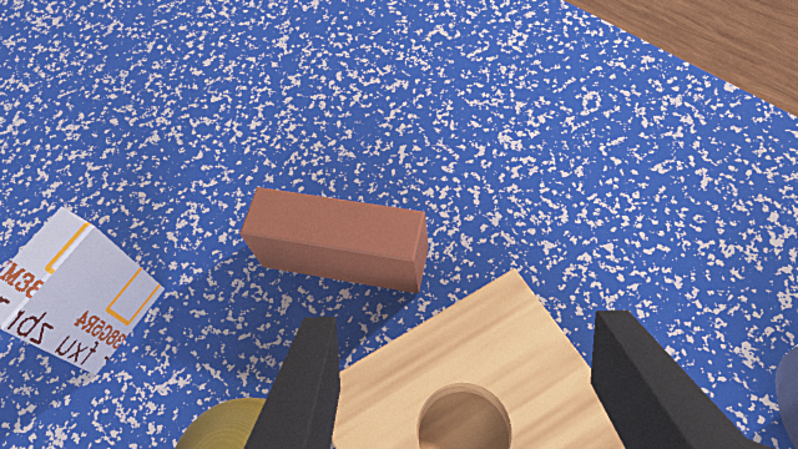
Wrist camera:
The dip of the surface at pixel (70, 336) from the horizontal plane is 90 deg.
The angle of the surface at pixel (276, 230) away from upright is 88 deg.
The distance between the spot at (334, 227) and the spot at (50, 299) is 8.8cm.
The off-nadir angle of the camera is 28 deg.
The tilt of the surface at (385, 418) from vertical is 90 deg.
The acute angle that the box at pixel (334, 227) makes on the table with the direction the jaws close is 13 deg.
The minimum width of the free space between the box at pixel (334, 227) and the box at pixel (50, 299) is 3.8cm.
